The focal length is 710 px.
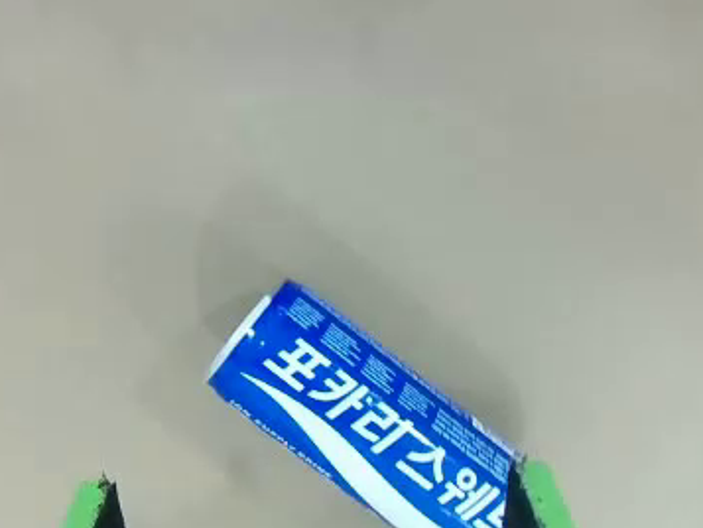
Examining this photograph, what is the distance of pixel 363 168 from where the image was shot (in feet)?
0.949

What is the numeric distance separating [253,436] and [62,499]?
9.2 centimetres

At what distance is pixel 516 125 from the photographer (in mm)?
292

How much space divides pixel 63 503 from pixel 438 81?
24.3cm

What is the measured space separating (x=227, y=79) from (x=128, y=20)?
50 millimetres

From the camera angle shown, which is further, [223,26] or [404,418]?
[223,26]

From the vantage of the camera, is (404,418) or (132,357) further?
(132,357)

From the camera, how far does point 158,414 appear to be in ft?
0.949

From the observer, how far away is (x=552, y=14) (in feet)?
0.953

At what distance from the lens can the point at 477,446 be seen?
25.4 cm

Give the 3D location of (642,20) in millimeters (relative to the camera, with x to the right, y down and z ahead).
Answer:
(132, -107, 293)

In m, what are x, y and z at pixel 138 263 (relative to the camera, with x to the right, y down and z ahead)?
(-0.087, 0.000, 0.286)

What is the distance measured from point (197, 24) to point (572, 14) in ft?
0.523

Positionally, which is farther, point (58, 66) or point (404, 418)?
point (58, 66)

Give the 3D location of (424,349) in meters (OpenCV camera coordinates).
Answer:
(0.030, 0.035, 0.294)

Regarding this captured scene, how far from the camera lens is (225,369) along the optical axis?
0.791 ft

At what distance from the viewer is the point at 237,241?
0.944 ft

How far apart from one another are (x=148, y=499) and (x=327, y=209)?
14.5cm

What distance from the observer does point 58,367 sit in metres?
0.286

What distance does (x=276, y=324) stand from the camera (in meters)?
0.243

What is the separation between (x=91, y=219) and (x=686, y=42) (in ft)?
0.896
